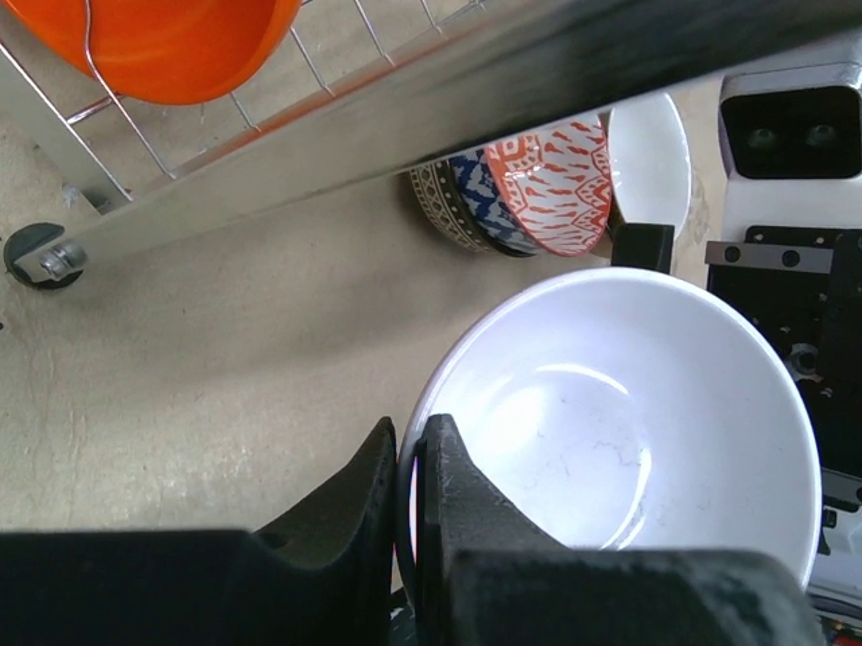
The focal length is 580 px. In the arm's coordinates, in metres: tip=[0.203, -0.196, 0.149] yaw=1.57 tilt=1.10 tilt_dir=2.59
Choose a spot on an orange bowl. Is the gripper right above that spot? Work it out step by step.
Orange bowl: pixel (182, 50)
Where the gripper would land: (193, 392)
Offset right in the picture ≈ -0.037 m
Offset up in the picture ≈ 0.107 m
Picture right, in the arm's axes = (cos(yaw), sin(yaw)) = (cos(1.57), sin(1.57)) = (0.001, 1.000)
Picture up, in the arm's axes = (-sin(yaw), cos(yaw)) = (-1.000, 0.001)
Move = offset right · picture right + offset up · picture up = -0.037 · (0.001, 1.000) + 0.107 · (-1.000, 0.001) = (-0.107, -0.037) m
New position = tip + move = (0.203, -0.196) + (-0.107, -0.037) = (0.096, -0.233) m
Length of the move = √((-0.107)² + (-0.037)²) = 0.113 m
Lined up (within 0.02 m)? 0.113 ≥ 0.02, so no
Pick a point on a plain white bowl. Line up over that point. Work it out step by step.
Plain white bowl: pixel (614, 389)
Where the gripper would land: (193, 392)
Offset right in the picture ≈ 0.050 m
Offset up in the picture ≈ 0.008 m
Picture right, in the arm's axes = (cos(yaw), sin(yaw)) = (cos(1.57), sin(1.57)) = (0.001, 1.000)
Picture up, in the arm's axes = (-sin(yaw), cos(yaw)) = (-1.000, 0.001)
Move = offset right · picture right + offset up · picture up = 0.050 · (0.001, 1.000) + 0.008 · (-1.000, 0.001) = (-0.008, 0.050) m
New position = tip + move = (0.203, -0.196) + (-0.008, 0.050) = (0.195, -0.146) m
Length of the move = √((-0.008)² + 0.050²) = 0.051 m
Lined up before the move (within 0.02 m)? 0.051 ≥ 0.02, so no
